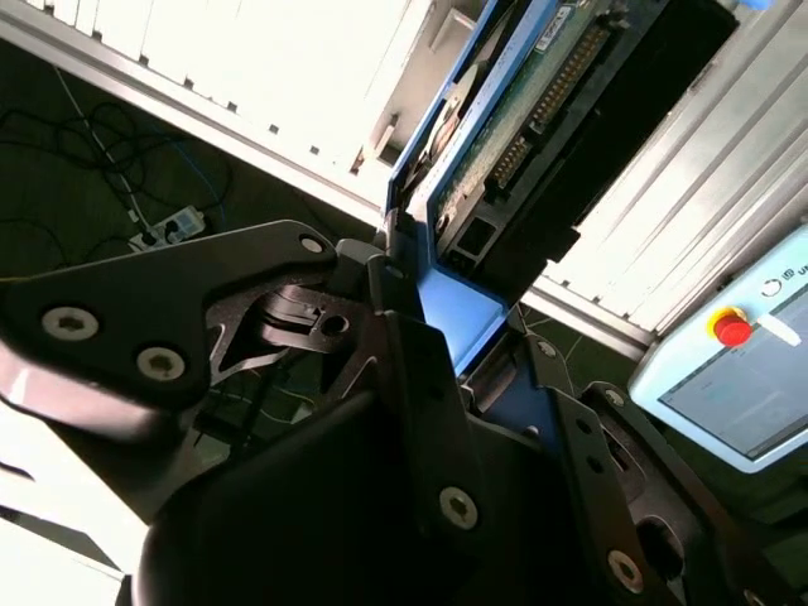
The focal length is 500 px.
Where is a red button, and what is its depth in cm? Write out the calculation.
Position in the image: (734, 331)
Edges: (721, 319), (744, 342)
Span in the image = √((744 − 721)² + (342 − 319)²) = 33 px
True span ≈ 3.0 cm
Depth = focal length × true span ÷ span in the image = 500 × 3.0 ÷ 33 = 45.5 cm
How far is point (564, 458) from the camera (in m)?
0.088
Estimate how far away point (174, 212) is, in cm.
138.2
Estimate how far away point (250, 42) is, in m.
0.406
